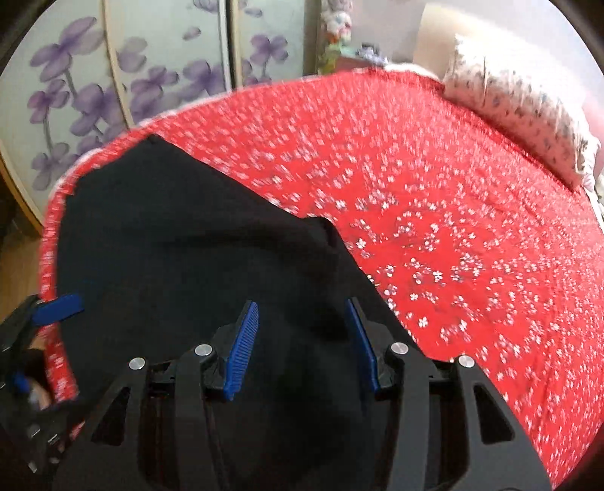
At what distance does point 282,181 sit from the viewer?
26.6 cm

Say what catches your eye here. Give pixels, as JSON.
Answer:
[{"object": "wardrobe doors", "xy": [113, 75]}]

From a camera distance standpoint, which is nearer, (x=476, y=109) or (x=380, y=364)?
(x=380, y=364)

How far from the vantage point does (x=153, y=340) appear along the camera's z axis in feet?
0.418

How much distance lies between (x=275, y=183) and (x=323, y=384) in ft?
0.708

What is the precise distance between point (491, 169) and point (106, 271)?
0.639 metres

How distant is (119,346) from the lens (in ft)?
0.392

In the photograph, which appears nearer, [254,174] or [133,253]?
[133,253]

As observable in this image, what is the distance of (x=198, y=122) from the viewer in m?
0.374

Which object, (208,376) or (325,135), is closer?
(208,376)

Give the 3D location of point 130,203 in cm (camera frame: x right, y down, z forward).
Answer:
(-17.9, -4.4, 19.4)

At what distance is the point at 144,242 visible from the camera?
174 mm

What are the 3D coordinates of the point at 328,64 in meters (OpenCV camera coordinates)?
(0.210, -1.346, 1.345)

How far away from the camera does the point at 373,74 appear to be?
71.6cm

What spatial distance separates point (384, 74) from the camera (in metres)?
0.751

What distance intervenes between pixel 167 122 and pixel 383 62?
140.5 cm

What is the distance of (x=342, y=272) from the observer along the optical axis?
0.154m

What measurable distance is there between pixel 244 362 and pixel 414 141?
451 mm
